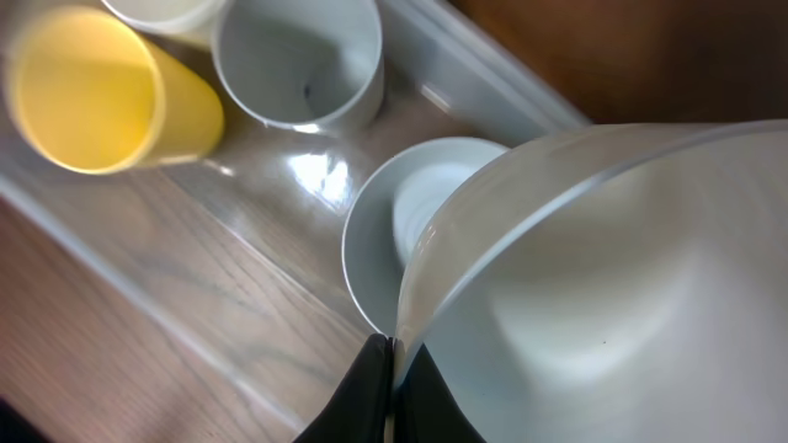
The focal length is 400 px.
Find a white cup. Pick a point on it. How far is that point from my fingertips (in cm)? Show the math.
Where the fingertips would meet: pixel (389, 366), depth ≈ 9.5 cm
White cup: pixel (297, 47), depth ≈ 24.1 cm
Forward = object depth − fingertip depth = 24.1 − 9.5 = 14.6 cm
Right of the fingertips ≈ -5.6 cm
Down from the fingertips ≈ -13.9 cm
Distance = √(forward² + right² + down²) = √(14.6² + (-5.6)² + (-13.9)²) = 20.9 cm
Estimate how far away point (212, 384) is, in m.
0.295
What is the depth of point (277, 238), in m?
0.278
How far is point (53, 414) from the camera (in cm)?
31.0
